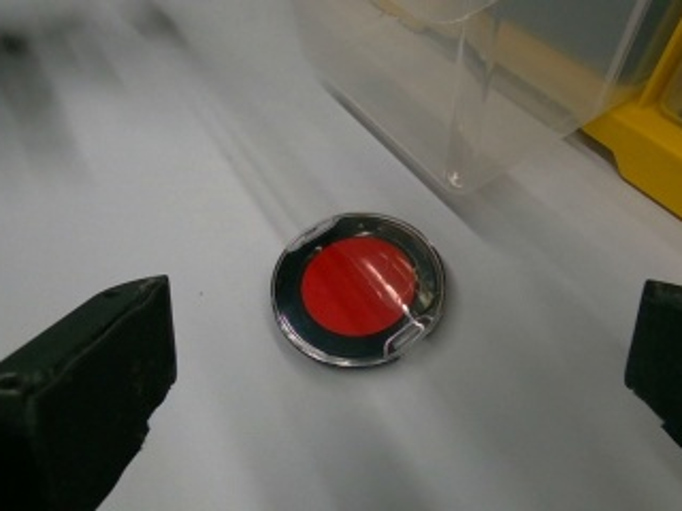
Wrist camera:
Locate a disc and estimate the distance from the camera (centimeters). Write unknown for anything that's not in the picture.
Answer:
359,288, 16.3cm
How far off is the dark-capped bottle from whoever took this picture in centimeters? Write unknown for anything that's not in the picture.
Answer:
unknown
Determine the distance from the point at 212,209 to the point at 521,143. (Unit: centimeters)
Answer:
12.7cm
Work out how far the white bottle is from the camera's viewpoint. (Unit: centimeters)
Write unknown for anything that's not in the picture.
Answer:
unknown
